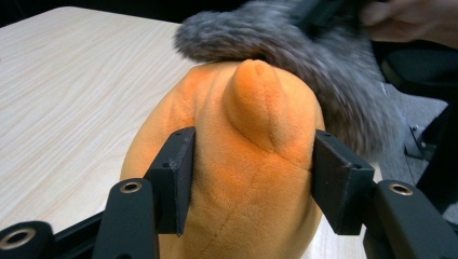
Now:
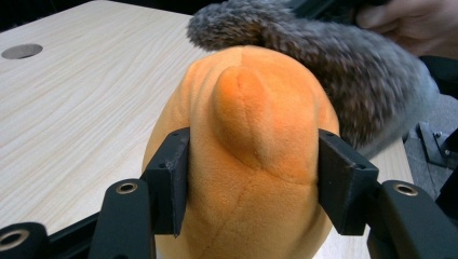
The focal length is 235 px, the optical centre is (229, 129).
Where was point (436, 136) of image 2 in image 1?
[413, 130]
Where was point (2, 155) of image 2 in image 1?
out of view
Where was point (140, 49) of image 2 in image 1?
[108, 58]
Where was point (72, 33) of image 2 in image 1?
[35, 44]
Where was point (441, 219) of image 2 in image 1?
on the gripper
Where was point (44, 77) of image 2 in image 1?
[0, 92]
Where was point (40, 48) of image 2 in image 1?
out of view
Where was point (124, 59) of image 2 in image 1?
[90, 70]
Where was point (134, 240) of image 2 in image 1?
on the gripper
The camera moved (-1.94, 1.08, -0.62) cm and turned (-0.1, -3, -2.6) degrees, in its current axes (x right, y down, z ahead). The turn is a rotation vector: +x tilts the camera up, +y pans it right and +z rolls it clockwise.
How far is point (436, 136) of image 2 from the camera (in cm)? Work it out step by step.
In image 1: (413, 130)
Lens distortion: small
With the camera's turn undone = (413, 130) rotated by (0.1, 3, 2.6) degrees = (433, 139)
Disparity in x = 433 - 436 = -3 px, too small to triangulate
Depth ≈ 123.0 cm
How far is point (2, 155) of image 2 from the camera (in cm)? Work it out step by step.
In image 1: out of view, so can't triangulate
Depth ≈ 20.9 cm
